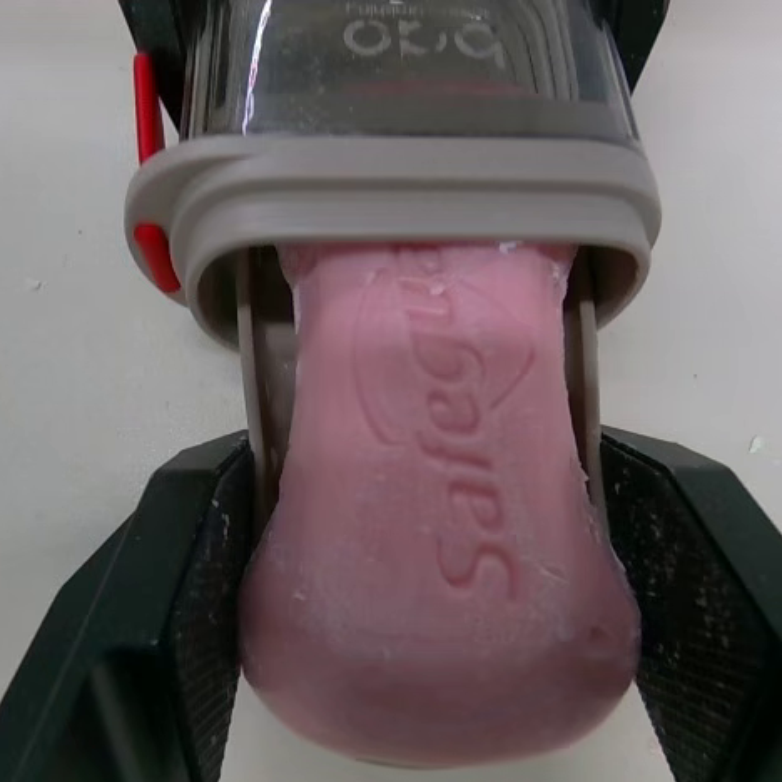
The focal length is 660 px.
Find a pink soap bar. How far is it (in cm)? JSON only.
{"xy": [431, 552], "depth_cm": 7.1}
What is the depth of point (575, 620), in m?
0.070
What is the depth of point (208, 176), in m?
0.081
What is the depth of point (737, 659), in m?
0.061
